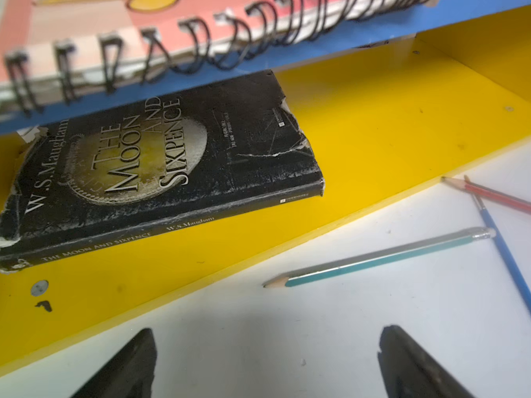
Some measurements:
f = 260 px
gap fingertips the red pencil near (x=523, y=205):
228 mm.
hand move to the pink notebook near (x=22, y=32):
Left 54 mm, up 91 mm and forward 3 mm.
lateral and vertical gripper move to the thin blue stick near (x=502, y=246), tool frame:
Right 165 mm and down 32 mm.
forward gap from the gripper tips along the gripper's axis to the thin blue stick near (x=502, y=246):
88 mm.
